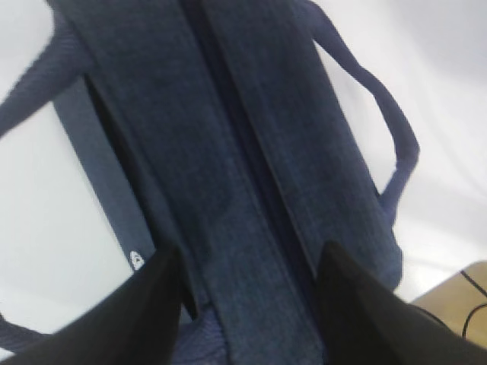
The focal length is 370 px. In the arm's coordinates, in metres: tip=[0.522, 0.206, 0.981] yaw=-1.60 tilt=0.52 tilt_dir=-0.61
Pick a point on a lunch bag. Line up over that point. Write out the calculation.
Lunch bag: pixel (153, 114)
Spot straight below the gripper: (232, 266)
Offset right in the picture ≈ -0.032 m
Offset up in the picture ≈ 0.055 m
Picture right, in the arm's axes = (cos(yaw), sin(yaw)) = (cos(-1.60), sin(-1.60)) = (-0.029, -1.000)
Picture up, in the arm's axes = (-sin(yaw), cos(yaw)) = (1.000, -0.029)
Move = offset right · picture right + offset up · picture up = -0.032 · (-0.029, -1.000) + 0.055 · (1.000, -0.029) = (0.056, 0.030) m
Goal = tip + move = (0.522, 0.206) + (0.056, 0.030) = (0.578, 0.236) m
Length of the move = √(0.056² + 0.030²) = 0.064 m
Lined up to begin with (within 0.02 m)? 0.064 ≥ 0.02, so no
